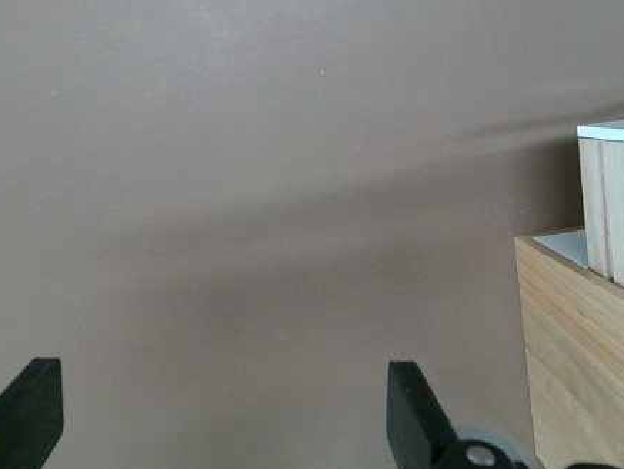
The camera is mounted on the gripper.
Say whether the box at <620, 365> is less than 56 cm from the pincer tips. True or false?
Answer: true
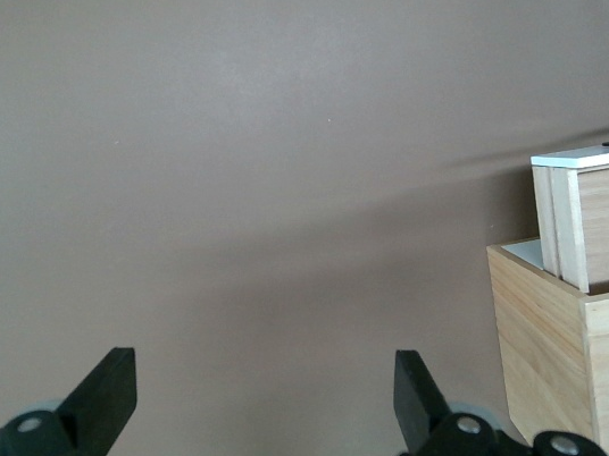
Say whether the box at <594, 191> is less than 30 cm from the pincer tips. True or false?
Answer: false
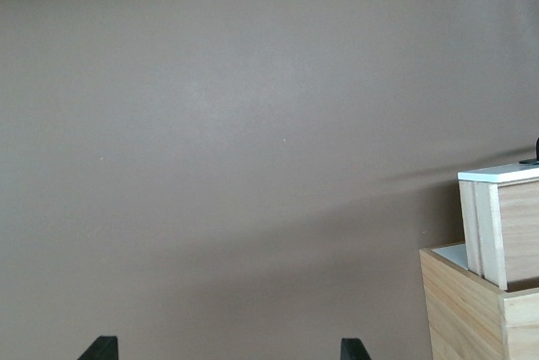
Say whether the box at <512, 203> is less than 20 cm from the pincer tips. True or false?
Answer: false
